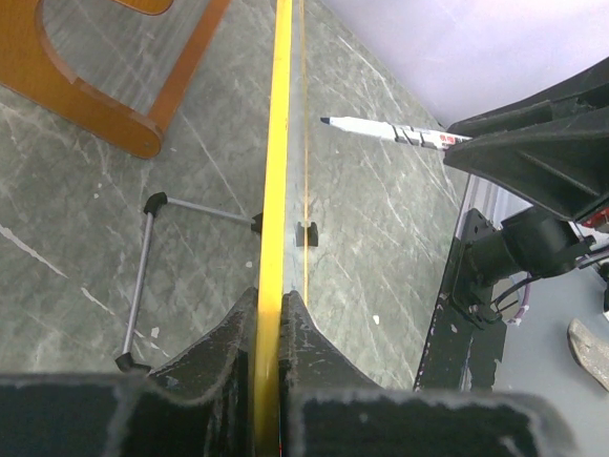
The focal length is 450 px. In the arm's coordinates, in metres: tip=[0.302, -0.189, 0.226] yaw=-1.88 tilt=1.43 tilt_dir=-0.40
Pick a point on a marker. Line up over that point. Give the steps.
Marker: at (425, 138)
Spot straight below the gripper: (110, 402)
Gap right in the image ≈ 0.091 m
Gap up in the image ≈ 0.116 m
Image right, in the arm's axes = (cos(yaw), sin(yaw)) = (cos(-1.88), sin(-1.88)) = (-0.304, -0.953)
Image up, in the arm's axes = (-sin(yaw), cos(yaw)) = (0.953, -0.304)
Move = gap right · image right + gap up · image up = 0.091 · (-0.304, -0.953) + 0.116 · (0.953, -0.304) = (0.083, -0.122) m
New position = tip + move = (0.302, -0.189) + (0.083, -0.122) = (0.385, -0.311) m
Distance to move = √(0.083² + (-0.122)²) = 0.148 m
Lined up before moving (within 0.02 m)? 0.148 ≥ 0.02, so no
